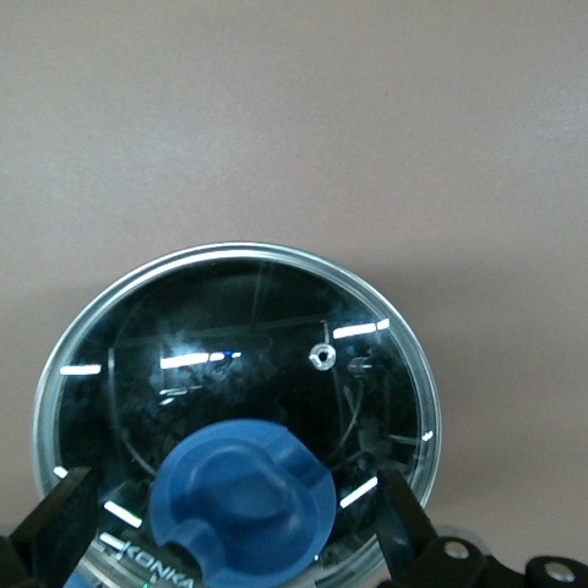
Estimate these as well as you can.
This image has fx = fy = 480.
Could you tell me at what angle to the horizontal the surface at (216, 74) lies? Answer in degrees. 0
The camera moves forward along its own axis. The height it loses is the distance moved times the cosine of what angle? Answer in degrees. 11
